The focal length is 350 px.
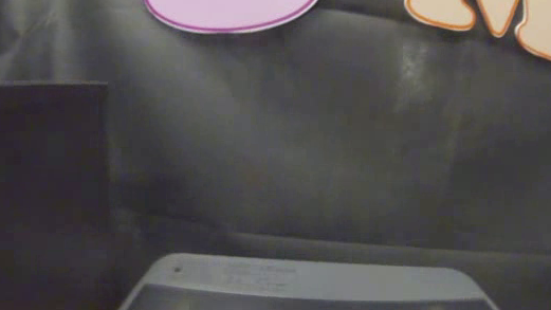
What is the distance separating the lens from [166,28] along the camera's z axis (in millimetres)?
400

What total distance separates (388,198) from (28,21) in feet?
1.93

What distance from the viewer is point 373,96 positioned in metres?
0.41

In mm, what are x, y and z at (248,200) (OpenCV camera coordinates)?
(-35, 66, 440)

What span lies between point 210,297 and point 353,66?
335 mm

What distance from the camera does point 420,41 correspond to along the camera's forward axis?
39.8cm

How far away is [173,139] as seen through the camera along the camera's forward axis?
1.401 ft

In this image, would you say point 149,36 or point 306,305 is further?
point 149,36

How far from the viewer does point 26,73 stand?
1.284ft

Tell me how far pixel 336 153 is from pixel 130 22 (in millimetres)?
333

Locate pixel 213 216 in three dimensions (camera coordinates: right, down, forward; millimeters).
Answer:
(-83, 92, 446)

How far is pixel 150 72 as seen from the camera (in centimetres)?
41.1

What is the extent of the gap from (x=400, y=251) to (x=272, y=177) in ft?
0.71

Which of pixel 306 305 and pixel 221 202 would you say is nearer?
pixel 306 305

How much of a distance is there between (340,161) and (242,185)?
0.419 ft

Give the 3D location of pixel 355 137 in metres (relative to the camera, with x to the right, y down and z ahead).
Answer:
(0.099, -0.027, 0.422)

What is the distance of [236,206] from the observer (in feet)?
1.45

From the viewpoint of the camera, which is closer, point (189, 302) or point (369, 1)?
point (189, 302)

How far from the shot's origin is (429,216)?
1.437ft

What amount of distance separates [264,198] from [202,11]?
0.28m

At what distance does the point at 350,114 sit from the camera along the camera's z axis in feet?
1.37
